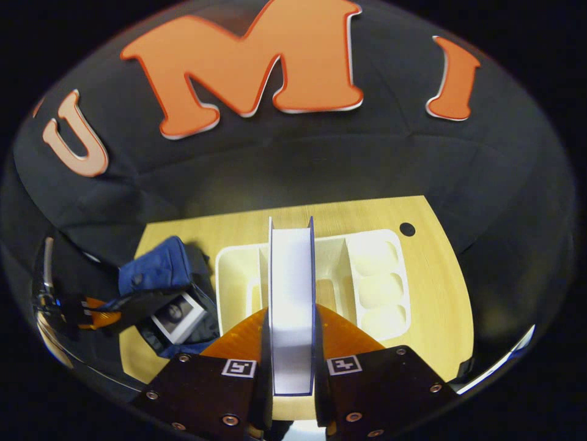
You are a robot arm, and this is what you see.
Operator: How far does pixel (x=258, y=207) lie from the point of view of this shot? (in cm) Reply in plain English.
Robot: Close to 59.5 cm.
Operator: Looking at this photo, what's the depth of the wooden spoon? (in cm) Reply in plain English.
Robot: This image doesn't seem to have a wooden spoon in it.
Operator: distance from camera to pixel (x=246, y=225)? (in cm) Reply in plain English.
Robot: Estimated at 59.9 cm.
